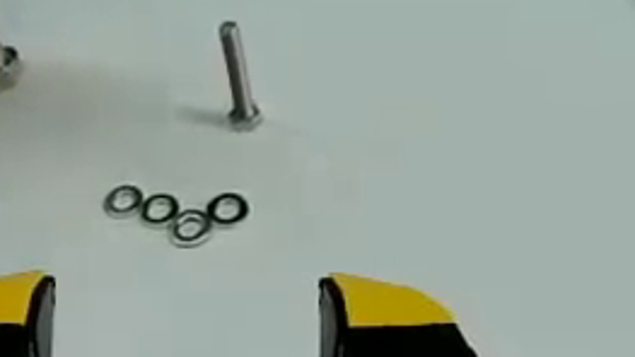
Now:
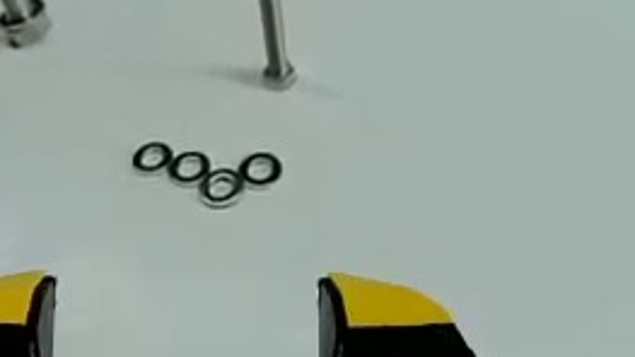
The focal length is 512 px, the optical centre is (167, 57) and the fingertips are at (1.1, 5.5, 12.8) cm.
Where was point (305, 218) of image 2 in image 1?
[275, 252]
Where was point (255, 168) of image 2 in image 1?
[222, 208]
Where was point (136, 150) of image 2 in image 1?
[108, 194]
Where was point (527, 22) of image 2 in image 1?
[491, 51]
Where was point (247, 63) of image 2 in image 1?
[213, 106]
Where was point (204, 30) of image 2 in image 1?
[173, 73]
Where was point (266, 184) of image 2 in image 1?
[234, 223]
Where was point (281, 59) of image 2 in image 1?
[246, 101]
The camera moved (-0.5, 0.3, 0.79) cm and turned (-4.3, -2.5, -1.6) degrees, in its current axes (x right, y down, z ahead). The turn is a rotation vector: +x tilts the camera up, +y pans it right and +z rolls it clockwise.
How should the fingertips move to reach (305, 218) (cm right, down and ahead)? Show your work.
In image 1: (275, 252)
Lens distortion: too large to triangulate
Estimated depth ≈ 19.6 cm
Right of the camera ≈ 5.6 cm
Down from the camera ≈ 6.6 cm
From the fingertips = (right, down, depth) - fingertips = (5.6, 6.6, 19.6) - (1.1, 5.5, 12.8) = (4.5, 1.1, 6.8) cm
Is that point where the fingertips would close? no
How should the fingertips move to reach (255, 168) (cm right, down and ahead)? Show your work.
In image 1: (222, 208)
Lens distortion: too large to triangulate
Estimated depth ≈ 22.3 cm
Right of the camera ≈ 4.0 cm
Down from the camera ≈ 5.0 cm
From the fingertips = (right, down, depth) - fingertips = (4.0, 5.0, 22.3) - (1.1, 5.5, 12.8) = (2.9, -0.5, 9.5) cm
Is that point where the fingertips would close? no
